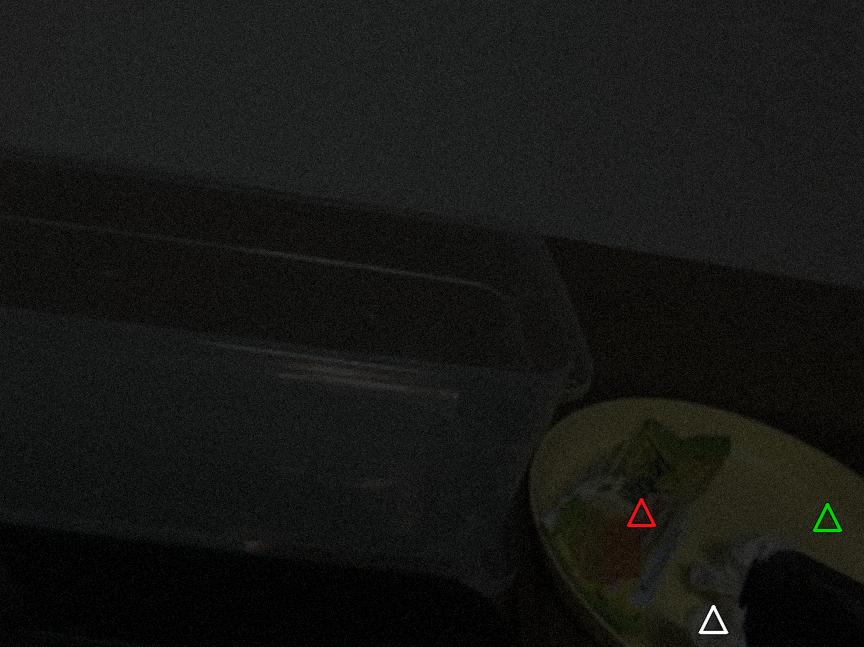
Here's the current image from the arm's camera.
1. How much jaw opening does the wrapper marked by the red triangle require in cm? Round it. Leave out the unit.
5
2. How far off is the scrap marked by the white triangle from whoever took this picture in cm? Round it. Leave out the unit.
29
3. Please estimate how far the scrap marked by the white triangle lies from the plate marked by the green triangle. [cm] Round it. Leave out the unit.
11
